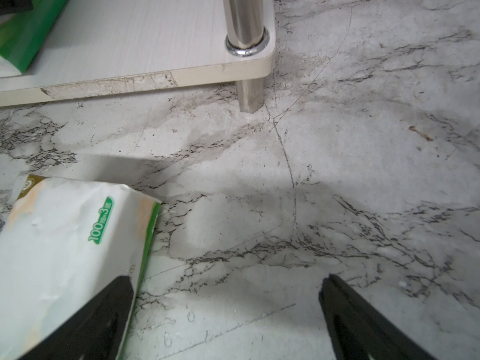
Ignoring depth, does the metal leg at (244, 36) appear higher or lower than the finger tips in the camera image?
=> higher
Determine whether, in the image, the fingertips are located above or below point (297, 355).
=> above
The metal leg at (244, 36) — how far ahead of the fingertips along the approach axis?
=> 9.4 centimetres
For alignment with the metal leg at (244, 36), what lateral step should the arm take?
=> 1.1 centimetres to the right
